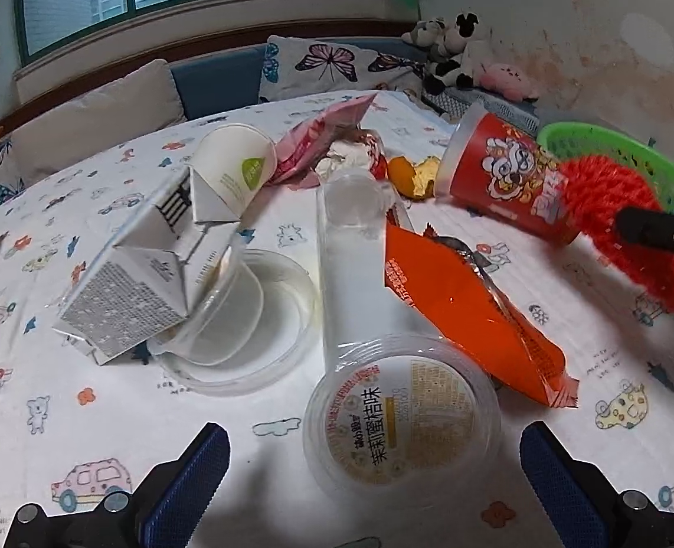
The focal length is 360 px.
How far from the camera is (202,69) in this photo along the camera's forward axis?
1.060 metres

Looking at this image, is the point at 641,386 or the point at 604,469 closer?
the point at 604,469

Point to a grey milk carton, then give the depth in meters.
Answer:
(149, 276), 0.122 meters

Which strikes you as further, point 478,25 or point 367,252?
point 478,25

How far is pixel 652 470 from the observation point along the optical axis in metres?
0.113

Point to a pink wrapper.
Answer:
(314,134)

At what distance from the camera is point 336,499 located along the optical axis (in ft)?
0.415

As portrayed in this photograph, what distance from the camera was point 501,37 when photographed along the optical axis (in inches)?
43.54

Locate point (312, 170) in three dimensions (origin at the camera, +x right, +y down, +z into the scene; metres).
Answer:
(-0.022, -0.090, 0.307)

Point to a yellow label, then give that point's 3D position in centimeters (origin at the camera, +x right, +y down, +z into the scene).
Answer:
(402, 423), at (2.2, 5.1, 11.6)

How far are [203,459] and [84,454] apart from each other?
0.372ft

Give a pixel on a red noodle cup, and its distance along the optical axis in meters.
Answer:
[508,183], 0.234 meters

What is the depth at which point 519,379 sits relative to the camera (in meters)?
0.113

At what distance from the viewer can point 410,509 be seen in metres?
0.121

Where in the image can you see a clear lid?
(248, 328)

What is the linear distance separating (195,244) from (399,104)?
48.5 centimetres

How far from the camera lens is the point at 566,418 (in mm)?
145

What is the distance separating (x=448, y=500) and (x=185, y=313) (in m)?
0.130

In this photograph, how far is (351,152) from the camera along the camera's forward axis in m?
0.271

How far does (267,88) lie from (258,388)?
1.185 metres

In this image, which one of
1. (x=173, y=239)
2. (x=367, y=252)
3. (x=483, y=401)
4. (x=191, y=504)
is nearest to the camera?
(x=191, y=504)

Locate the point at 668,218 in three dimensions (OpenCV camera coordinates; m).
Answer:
(0.144, -0.032, 0.110)

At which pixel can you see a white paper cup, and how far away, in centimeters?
(237, 167), 24.9 centimeters
